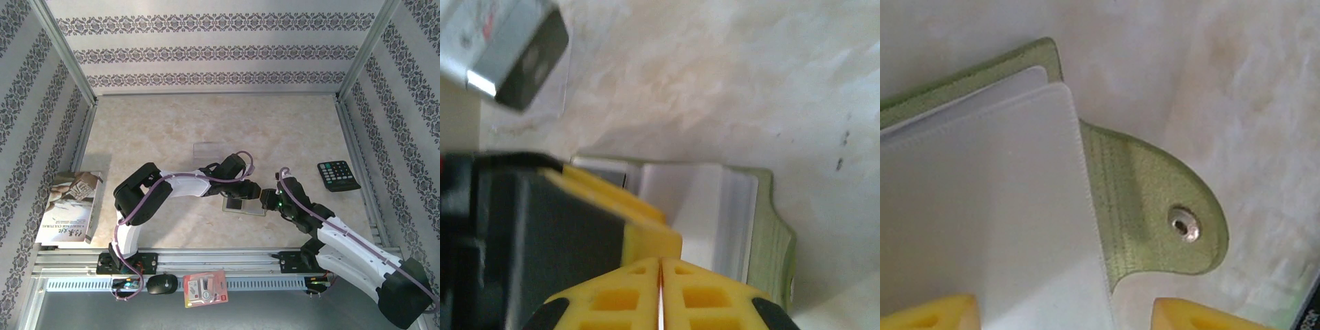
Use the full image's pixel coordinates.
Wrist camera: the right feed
The fingertips would come level with the open card holder at (1151, 198) after a forward move of fifty millimetres.
Relative to the gripper, the open card holder at (1151, 198) is on the right.
